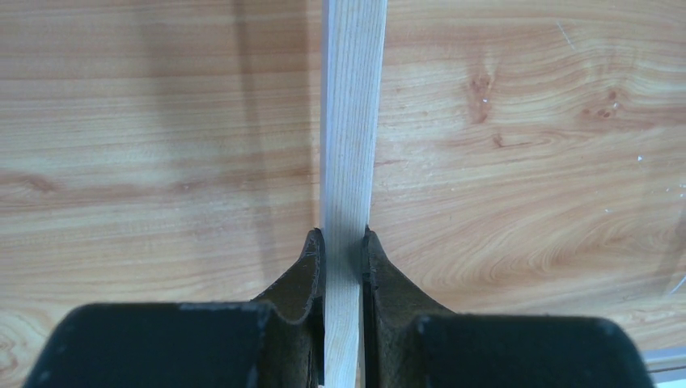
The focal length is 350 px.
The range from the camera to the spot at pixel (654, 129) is 0.23 m.
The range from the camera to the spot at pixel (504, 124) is 0.20 m.
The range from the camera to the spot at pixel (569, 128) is 0.21 m.
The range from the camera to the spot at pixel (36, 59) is 0.13 m.
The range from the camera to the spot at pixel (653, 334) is 0.33 m.
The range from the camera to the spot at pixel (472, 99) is 0.18 m.
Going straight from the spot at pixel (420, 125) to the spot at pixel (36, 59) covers 0.16 m.
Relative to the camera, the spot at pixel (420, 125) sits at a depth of 0.18 m.
